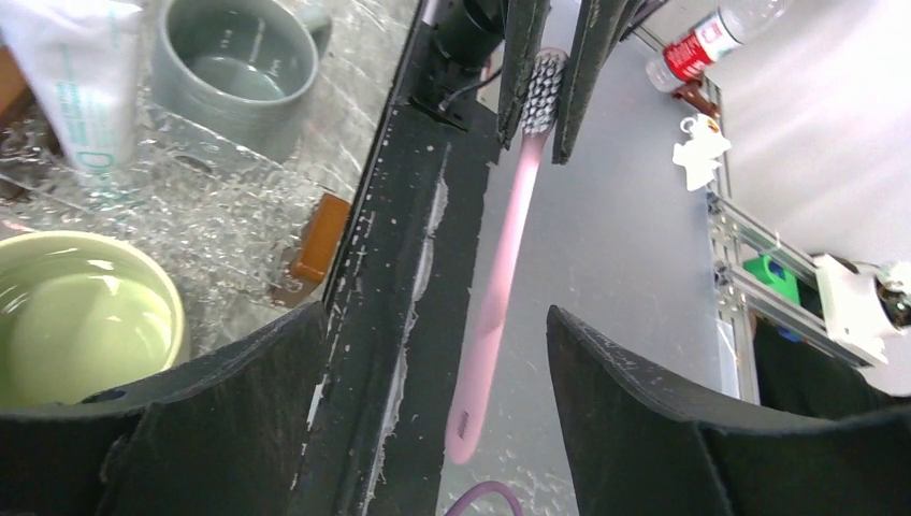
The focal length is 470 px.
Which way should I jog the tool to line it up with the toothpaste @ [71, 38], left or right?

Pretty sure it's left.

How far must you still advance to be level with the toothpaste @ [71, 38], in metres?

Close to 0.102 m.

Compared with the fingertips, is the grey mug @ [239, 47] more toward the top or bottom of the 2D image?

The grey mug @ [239, 47] is nearer the top of the 2D image than the fingertips.

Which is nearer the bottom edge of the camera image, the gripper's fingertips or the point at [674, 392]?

The point at [674, 392] is closer to the bottom edge than the gripper's fingertips.

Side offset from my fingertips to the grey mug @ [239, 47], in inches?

Roughly 6.3 in left.

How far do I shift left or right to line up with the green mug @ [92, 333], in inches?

8.1 in left to line up with the green mug @ [92, 333].

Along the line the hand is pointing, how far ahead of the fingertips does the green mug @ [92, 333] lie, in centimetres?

5.4 cm ahead.

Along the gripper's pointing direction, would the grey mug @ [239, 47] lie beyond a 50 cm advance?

no

